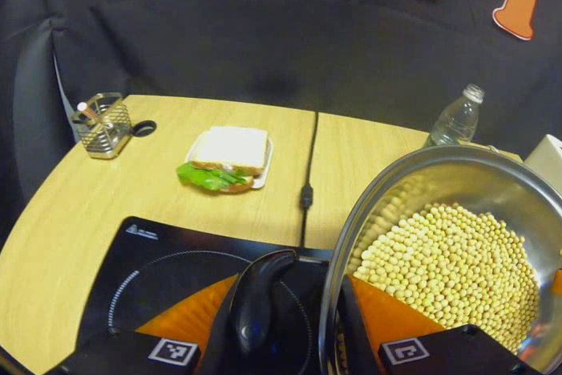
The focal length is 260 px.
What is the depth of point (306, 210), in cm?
37.0
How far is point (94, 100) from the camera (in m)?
0.348
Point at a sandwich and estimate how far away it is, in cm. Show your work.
Position in the image: (221, 169)
Edges: (190, 154), (264, 163)
Span in the image = sqrt((264 - 190)^2 + (163 - 154)^2) = 75 px
Actual span ≈ 11.5 cm
Depth = focal length * actual span / span in the image = 260 * 11.5 / 75 = 39.9 cm
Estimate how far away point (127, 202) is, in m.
0.329
